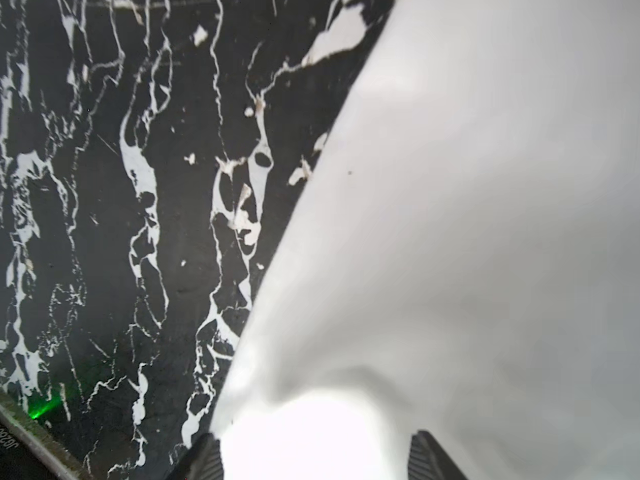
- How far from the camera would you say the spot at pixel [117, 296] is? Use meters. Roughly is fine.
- 0.16 meters
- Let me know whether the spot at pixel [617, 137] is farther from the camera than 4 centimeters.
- yep
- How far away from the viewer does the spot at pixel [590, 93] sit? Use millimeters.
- 85 millimeters
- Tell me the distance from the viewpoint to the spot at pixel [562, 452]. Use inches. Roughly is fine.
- 4 inches
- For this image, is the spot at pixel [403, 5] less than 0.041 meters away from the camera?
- nope
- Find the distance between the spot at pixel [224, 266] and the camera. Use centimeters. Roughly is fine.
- 14 centimeters
